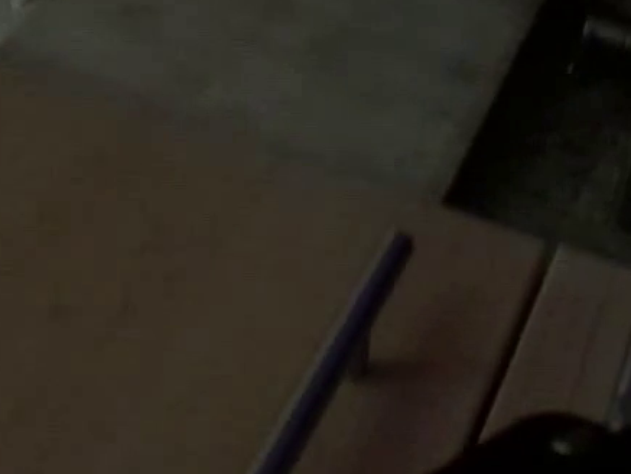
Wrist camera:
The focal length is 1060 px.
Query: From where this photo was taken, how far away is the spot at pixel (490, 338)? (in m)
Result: around 0.368 meters
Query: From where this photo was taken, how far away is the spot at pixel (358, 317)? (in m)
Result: around 0.355 meters
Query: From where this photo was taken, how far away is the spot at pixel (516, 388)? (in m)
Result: around 0.358 meters
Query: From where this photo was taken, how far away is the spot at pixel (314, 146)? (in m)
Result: around 0.844 meters
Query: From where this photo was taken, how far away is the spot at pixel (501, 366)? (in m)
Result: around 0.364 meters
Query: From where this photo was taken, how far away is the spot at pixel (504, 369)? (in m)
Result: around 0.366 meters
